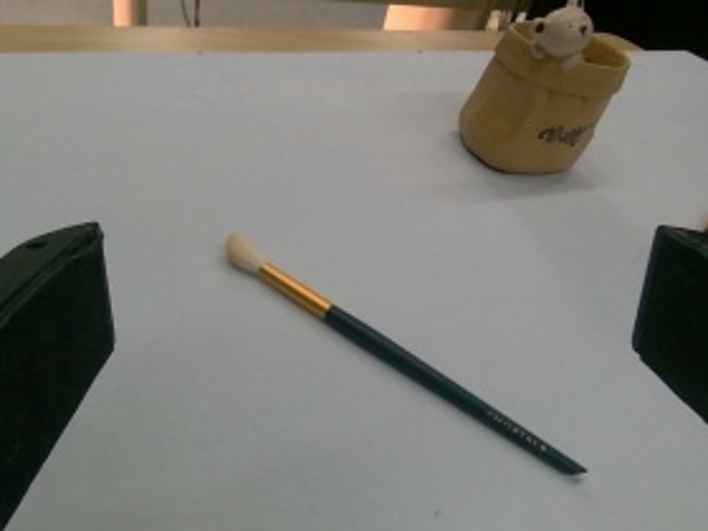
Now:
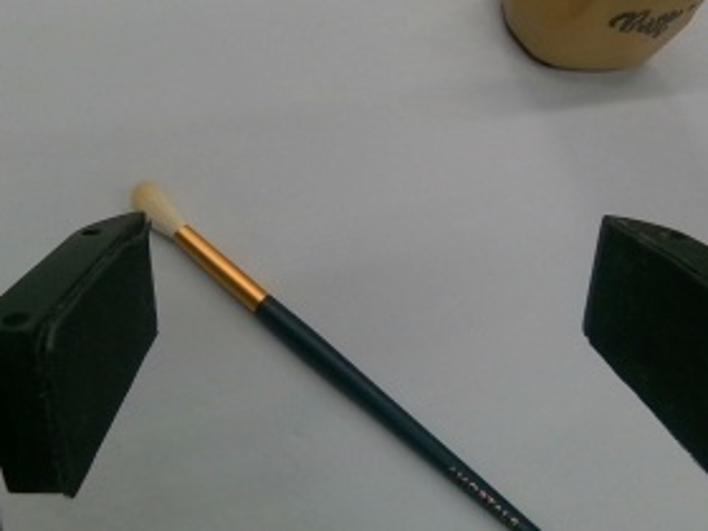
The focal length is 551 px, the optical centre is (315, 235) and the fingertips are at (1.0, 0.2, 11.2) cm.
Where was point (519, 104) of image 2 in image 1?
[488, 195]
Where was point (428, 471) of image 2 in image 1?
[471, 420]
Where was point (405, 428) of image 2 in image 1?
[449, 389]
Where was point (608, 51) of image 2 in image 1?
[542, 157]
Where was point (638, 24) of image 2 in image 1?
[558, 136]
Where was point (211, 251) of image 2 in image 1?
[288, 279]
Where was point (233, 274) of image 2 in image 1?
[306, 292]
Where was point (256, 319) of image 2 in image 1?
[326, 325]
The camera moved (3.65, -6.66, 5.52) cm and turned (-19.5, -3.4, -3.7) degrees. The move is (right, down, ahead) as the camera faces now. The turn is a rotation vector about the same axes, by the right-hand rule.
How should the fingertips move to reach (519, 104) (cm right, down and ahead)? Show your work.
In image 1: (488, 195)
Lens distortion: small
Without the rotation = (488, 195) rotated by (19.5, 3.4, 3.7) degrees = (551, 5)
Shift in y = 5 − 104 = -99 px
Pixels from centre = 5 − 235 = -230 px
Depth = (focal length × move down − pixels from centre × move ahead) / shift = (551 × (-6.66) − (-230) × 5.52) / (-99) = (-3669.66 − (-1269.6)) / (-99) = -2400.06 / (-99) = 24.2 cm
Right of the camera = (x − centre x) × depth / focal length = (519 − 315) × 24.2 / 551 = 9.0 cm
Down from the camera = (y − centre y) × depth / focal length = (104 − 235) × 24.2 / 551 = -5.8 cm
Offset = (right, down, depth) − fingertips = (9.0, -5.8, 24.2) − (1.0, 0.2, 11.2) = (8.0, -6.0, 13.0) cm
If I closed now, would that point be between the fingertips? no
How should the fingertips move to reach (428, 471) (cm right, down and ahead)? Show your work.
In image 1: (471, 420)
Lens distortion: small
Without the rotation = (471, 420) rotated by (19.5, 3.4, 3.7) degrees = (491, 238)
Shift in y = 238 − 471 = -233 px
Pixels from centre = 238 − 235 = 3 px
Depth = (focal length × move down − pixels from centre × move ahead) / shift = (551 × (-6.66) − 3 × 5.52) / (-233) = (-3669.66 − 16.56) / (-233) = -3686.22 / (-233) = 15.8 cm
Right of the camera = (x − centre x) × depth / focal length = (428 − 315) × 15.8 / 551 = 3.2 cm
Down from the camera = (y − centre y) × depth / focal length = (471 − 235) × 15.8 / 551 = 6.8 cm
Offset = (right, down, depth) − fingertips = (3.2, 6.8, 15.8) − (1.0, 0.2, 11.2) = (2.2, 6.6, 4.6) cm
If I closed now, would that point be between the fingertips? no
